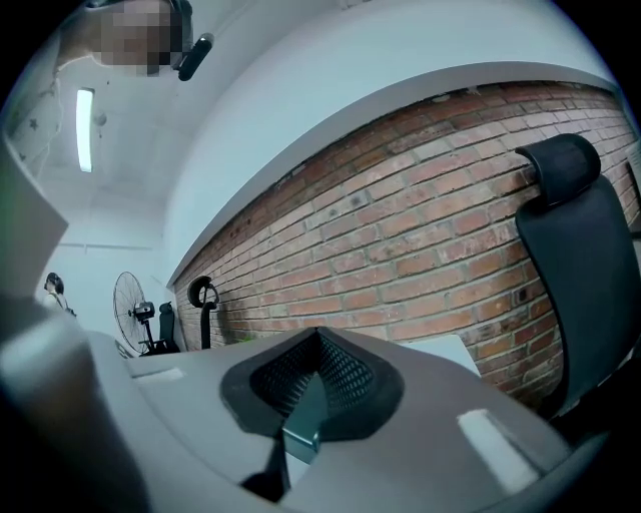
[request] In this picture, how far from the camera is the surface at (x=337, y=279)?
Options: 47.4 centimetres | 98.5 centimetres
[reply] 47.4 centimetres
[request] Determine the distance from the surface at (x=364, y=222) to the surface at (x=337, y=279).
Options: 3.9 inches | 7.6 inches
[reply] 7.6 inches
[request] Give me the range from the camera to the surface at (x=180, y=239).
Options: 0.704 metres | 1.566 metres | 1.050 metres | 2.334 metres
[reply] 1.050 metres
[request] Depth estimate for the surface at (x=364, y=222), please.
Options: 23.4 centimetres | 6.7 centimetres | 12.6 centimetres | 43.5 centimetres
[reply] 43.5 centimetres
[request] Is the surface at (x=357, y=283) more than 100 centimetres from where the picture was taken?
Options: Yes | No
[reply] No
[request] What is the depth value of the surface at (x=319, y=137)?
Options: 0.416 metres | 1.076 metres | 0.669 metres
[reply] 0.416 metres
